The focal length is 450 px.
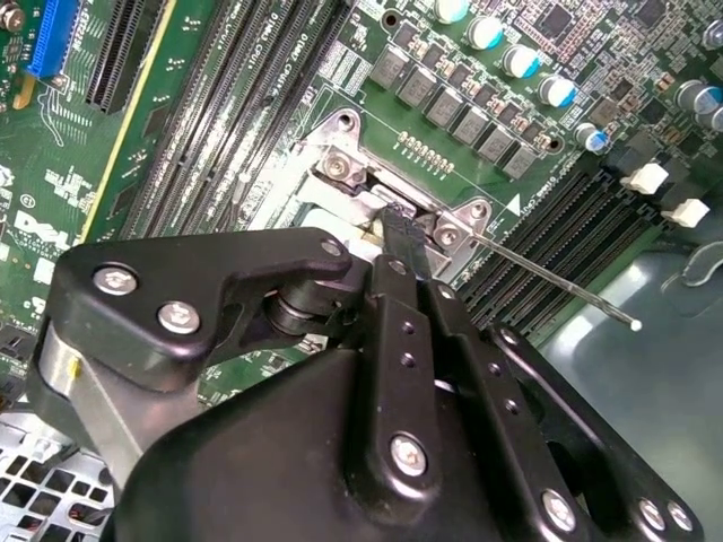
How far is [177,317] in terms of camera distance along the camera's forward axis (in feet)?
0.225

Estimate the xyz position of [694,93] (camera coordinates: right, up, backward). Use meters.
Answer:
(0.100, 0.053, -0.133)

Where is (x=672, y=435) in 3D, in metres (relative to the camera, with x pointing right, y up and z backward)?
(0.092, -0.049, -0.131)

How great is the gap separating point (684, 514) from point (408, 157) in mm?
116

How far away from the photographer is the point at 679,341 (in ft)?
0.472

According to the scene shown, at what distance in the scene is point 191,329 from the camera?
0.223ft

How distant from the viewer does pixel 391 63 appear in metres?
0.130

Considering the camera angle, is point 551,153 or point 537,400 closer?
point 537,400

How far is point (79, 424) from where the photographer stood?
0.076 m

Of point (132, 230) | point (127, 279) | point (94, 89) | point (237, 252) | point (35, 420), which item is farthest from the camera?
point (35, 420)

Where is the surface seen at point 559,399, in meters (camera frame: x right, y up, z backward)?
(0.046, -0.030, -0.103)

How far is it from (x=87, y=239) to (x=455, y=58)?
0.409ft

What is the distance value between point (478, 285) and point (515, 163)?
5.0 centimetres

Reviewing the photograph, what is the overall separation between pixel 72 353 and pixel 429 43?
0.121 m

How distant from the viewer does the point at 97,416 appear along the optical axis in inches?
2.60

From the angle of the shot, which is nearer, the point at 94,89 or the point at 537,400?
the point at 537,400

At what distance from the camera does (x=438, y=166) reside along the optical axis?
0.152m

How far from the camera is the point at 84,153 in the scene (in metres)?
0.152

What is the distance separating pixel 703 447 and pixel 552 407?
5.6 centimetres

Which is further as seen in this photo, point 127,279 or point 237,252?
point 237,252

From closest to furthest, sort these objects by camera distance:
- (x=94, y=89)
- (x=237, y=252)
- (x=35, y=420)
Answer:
(x=237, y=252)
(x=94, y=89)
(x=35, y=420)

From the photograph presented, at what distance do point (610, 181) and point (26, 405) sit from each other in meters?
0.259

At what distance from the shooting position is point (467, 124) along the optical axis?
137mm
